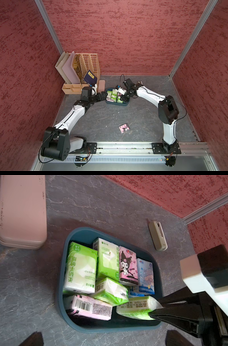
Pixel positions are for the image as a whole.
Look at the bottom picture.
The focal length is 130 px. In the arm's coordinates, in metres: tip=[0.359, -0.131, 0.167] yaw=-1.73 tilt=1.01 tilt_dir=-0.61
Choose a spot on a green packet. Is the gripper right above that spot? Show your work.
Green packet: pixel (135, 309)
Spot straight below the gripper: (50, 329)
Error right in the picture ~ 0.116 m
Error up in the picture ~ 0.029 m
Picture right, in the arm's axes = (cos(yaw), sin(yaw)) = (cos(-1.73), sin(-1.73)) = (-0.159, -0.987)
Picture up, in the arm's axes = (-sin(yaw), cos(yaw)) = (0.987, -0.159)
Move = error right * picture right + error up * picture up = 0.116 * (-0.159, -0.987) + 0.029 * (0.987, -0.159) = (0.010, -0.119) m
Goal = tip + move = (0.359, -0.131) + (0.010, -0.119) = (0.369, -0.250) m
Distance to move = sqrt(0.010**2 + (-0.119)**2) = 0.119 m
Lined up (within 0.02 m)? 0.119 >= 0.02, so no
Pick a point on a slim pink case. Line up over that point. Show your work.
Slim pink case: pixel (21, 199)
Spot straight below the gripper: (50, 329)
Error right in the picture ~ -0.083 m
Error up in the picture ~ 0.188 m
Picture right, in the arm's axes = (cos(yaw), sin(yaw)) = (cos(-1.73), sin(-1.73)) = (-0.159, -0.987)
Picture up, in the arm's axes = (-sin(yaw), cos(yaw)) = (0.987, -0.159)
Move = error right * picture right + error up * picture up = -0.083 * (-0.159, -0.987) + 0.188 * (0.987, -0.159) = (0.199, 0.052) m
Goal = tip + move = (0.359, -0.131) + (0.199, 0.052) = (0.558, -0.079) m
Distance to move = sqrt(0.199**2 + 0.052**2) = 0.206 m
Lined up already (within 0.02 m)? 0.206 >= 0.02, so no
